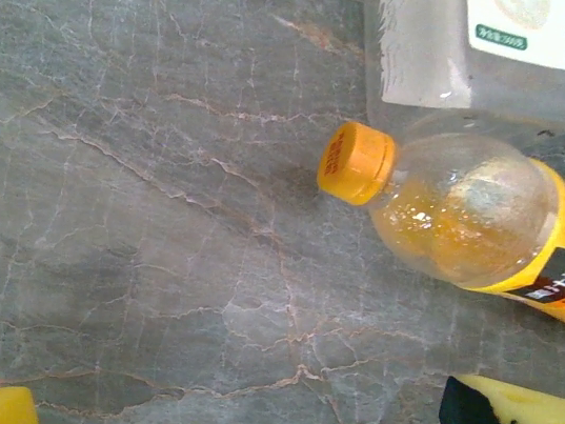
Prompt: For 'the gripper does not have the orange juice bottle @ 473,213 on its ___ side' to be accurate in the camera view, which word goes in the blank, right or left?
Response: Left.

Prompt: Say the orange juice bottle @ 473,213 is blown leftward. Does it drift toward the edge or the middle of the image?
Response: The middle.

